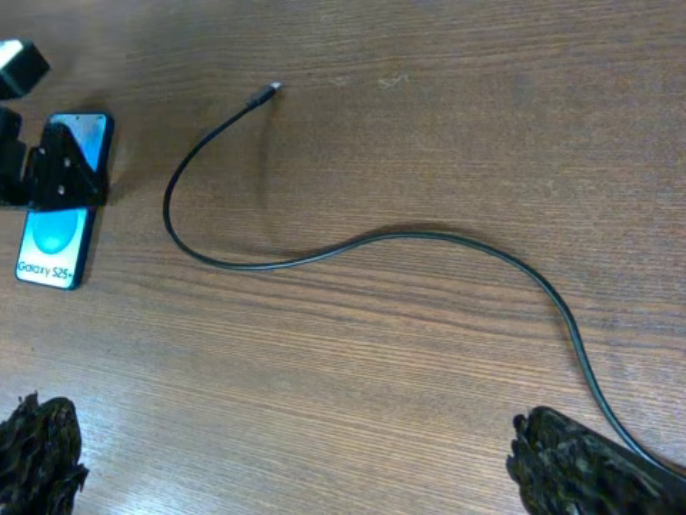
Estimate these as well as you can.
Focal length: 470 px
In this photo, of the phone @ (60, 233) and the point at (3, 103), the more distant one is the point at (3, 103).
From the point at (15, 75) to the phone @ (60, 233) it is 0.13 meters.
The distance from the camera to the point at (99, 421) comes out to 0.36 meters.
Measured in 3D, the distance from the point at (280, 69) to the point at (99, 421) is 0.32 meters.
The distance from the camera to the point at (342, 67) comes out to 0.35 meters.
